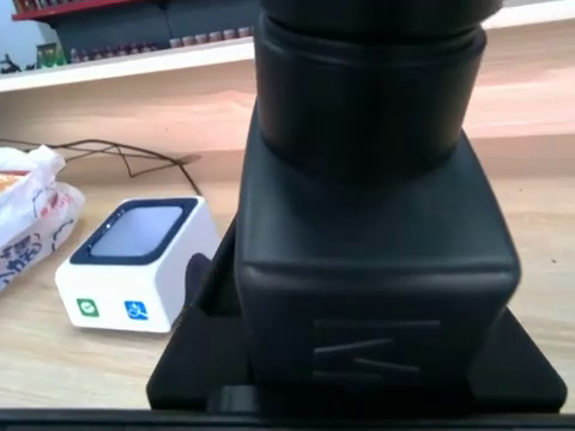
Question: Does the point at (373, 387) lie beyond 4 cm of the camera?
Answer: yes

